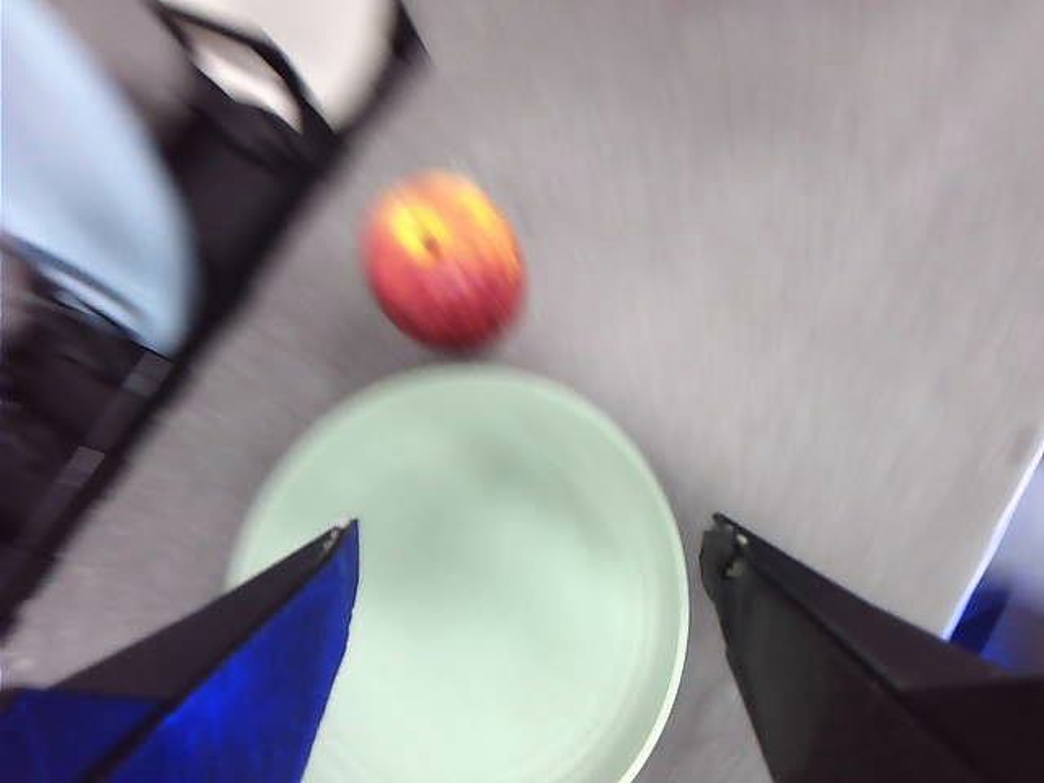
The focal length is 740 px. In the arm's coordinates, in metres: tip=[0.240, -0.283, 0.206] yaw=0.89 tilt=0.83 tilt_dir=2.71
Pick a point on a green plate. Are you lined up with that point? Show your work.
Green plate: at (519, 623)
Where the gripper would land if it went straight down: (656, 651)
Gap right in the picture ≈ -0.059 m
Gap up in the picture ≈ 0.014 m
Picture right, in the arm's axes = (cos(yaw), sin(yaw)) = (cos(0.89), sin(0.89)) = (0.629, 0.777)
Picture up, in the arm's axes = (-sin(yaw), cos(yaw)) = (-0.777, 0.629)
Move = gap right * picture right + gap up * picture up = -0.059 * (0.629, 0.777) + 0.014 * (-0.777, 0.629) = (-0.048, -0.037) m
Target = tip + move = (0.240, -0.283) + (-0.048, -0.037) = (0.192, -0.320) m
Length of the move = sqrt((-0.048)^2 + (-0.037)^2) = 0.061 m
Lined up (within 0.02 m)? 0.061 >= 0.02, so no
